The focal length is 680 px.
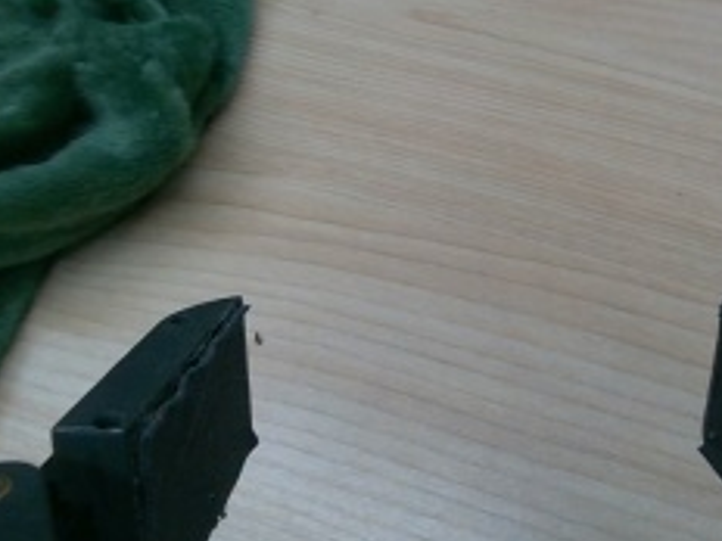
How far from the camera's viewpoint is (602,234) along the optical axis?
178 millimetres

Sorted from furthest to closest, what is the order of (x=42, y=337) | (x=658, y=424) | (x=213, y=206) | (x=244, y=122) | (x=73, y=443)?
(x=244, y=122) → (x=213, y=206) → (x=42, y=337) → (x=658, y=424) → (x=73, y=443)

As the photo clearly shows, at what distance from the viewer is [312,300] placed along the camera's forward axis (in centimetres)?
17.6

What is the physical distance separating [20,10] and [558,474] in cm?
23.5

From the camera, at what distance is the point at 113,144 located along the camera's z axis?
18.1cm

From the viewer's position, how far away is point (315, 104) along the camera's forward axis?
0.736 ft

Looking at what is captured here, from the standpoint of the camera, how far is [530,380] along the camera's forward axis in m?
0.154

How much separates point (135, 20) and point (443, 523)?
18.9cm

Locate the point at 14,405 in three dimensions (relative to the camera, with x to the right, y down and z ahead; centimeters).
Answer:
(-8.3, 3.3, 16.8)

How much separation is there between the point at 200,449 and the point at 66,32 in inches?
7.13

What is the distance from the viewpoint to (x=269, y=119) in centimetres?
22.2

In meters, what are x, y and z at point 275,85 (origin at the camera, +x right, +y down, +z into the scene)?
(-0.028, -0.062, 0.232)

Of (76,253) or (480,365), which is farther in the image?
(76,253)

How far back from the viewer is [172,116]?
18.5 centimetres

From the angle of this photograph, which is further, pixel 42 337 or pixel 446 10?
pixel 446 10

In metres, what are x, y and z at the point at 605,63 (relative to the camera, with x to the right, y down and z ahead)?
(0.081, -0.069, 0.221)

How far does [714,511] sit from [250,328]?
114 millimetres

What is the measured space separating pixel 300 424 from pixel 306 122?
0.104 metres

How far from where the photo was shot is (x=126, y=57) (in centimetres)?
19.9

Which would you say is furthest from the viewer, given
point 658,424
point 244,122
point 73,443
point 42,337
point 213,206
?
point 244,122

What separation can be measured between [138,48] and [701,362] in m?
0.176

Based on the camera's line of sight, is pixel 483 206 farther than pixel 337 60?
No

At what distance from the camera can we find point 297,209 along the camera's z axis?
7.73 inches
